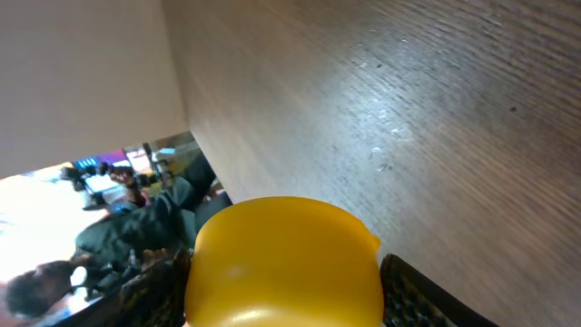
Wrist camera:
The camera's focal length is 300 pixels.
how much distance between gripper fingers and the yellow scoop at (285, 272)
0.021 m

